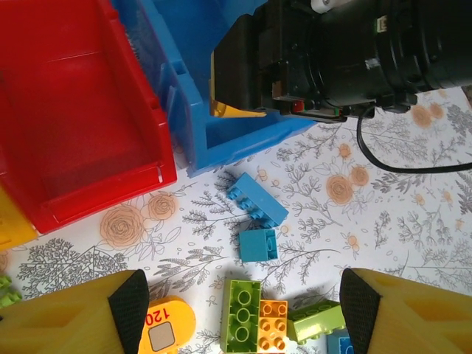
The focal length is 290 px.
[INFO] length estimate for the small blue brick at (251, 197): 6.2 centimeters
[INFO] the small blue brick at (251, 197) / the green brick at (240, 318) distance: 11.7 centimeters
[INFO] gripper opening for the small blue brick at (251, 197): 3.1 centimeters
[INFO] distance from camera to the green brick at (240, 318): 27.2 centimeters
